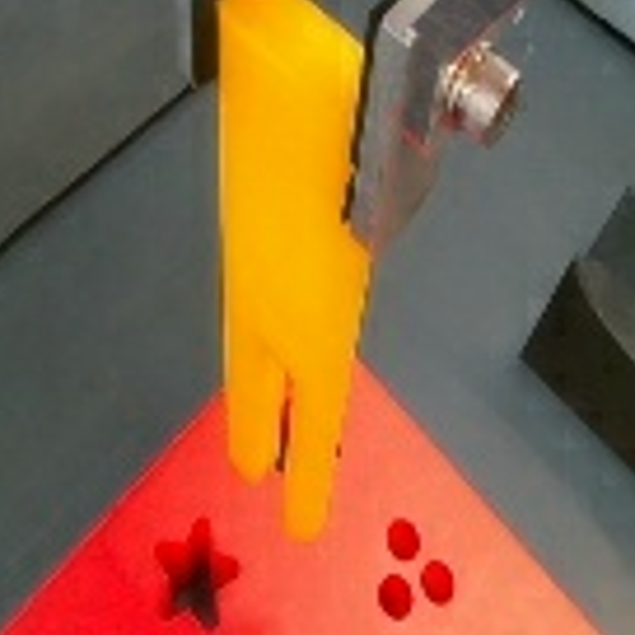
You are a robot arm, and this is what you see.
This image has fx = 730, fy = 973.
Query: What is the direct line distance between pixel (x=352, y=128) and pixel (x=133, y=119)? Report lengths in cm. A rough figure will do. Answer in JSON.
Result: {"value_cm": 37}
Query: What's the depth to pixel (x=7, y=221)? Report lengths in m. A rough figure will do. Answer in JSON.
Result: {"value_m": 0.43}
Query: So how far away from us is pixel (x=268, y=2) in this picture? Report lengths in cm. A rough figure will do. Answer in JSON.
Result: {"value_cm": 15}
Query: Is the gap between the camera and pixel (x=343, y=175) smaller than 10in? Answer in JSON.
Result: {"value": true}
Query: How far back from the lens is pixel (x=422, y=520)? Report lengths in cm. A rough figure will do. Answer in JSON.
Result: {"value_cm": 35}
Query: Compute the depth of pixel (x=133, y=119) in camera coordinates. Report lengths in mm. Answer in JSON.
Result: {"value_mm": 475}
